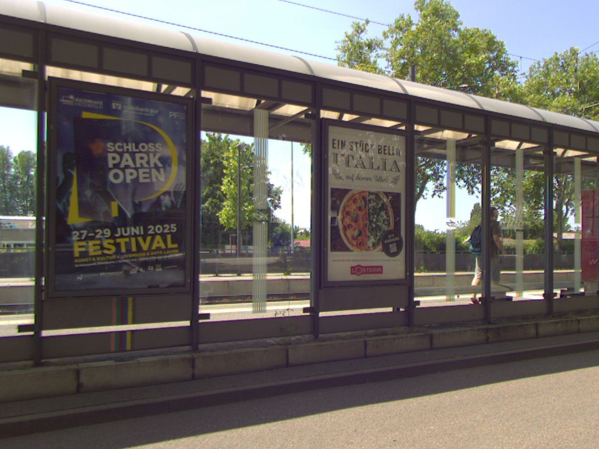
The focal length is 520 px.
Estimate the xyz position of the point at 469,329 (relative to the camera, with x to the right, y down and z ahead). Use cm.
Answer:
(223, 132, 667)

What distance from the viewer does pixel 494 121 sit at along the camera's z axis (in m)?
7.28

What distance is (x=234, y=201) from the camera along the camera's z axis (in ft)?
119

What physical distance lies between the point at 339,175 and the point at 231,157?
31.3m

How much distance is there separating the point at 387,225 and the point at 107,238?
3.23 meters

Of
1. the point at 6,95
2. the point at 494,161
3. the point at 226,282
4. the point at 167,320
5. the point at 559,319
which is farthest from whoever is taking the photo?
the point at 226,282

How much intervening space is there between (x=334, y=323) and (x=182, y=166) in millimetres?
2418

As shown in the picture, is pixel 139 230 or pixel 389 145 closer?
pixel 139 230

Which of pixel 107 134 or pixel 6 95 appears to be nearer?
pixel 107 134

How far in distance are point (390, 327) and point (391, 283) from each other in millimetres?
508

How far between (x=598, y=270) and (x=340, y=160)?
5.31 meters

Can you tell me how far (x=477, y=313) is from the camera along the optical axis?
7.04 meters

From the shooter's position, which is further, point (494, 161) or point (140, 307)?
point (494, 161)

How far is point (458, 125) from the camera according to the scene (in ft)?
22.8

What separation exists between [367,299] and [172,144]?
2.80 metres

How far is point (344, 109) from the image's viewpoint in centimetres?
605

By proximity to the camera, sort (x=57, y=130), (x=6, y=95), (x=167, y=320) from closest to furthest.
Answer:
(x=57, y=130), (x=167, y=320), (x=6, y=95)

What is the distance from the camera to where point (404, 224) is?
6474mm

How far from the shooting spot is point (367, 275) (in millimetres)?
6164

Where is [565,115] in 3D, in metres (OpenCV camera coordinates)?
(4.47, -1.76, 8.60)

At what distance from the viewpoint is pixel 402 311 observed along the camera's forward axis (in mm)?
6444

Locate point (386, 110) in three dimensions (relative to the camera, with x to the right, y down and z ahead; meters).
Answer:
(1.07, -1.34, 6.32)

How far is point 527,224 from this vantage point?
2718 inches
